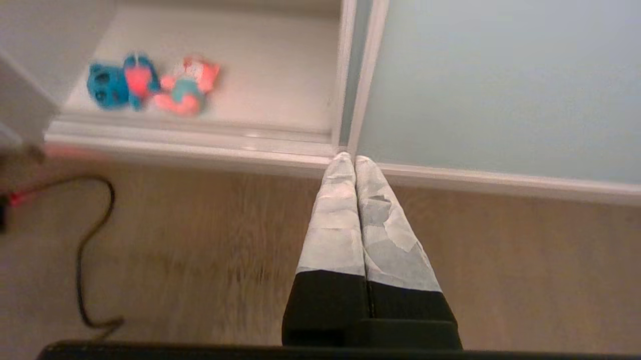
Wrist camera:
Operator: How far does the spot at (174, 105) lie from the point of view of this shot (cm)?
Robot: 84
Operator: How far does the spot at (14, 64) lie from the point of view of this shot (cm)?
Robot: 76
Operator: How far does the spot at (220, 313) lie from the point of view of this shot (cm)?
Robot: 75
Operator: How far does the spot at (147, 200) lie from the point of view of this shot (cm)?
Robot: 87
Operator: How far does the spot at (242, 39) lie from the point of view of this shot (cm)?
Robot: 103
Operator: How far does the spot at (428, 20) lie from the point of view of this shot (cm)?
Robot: 48
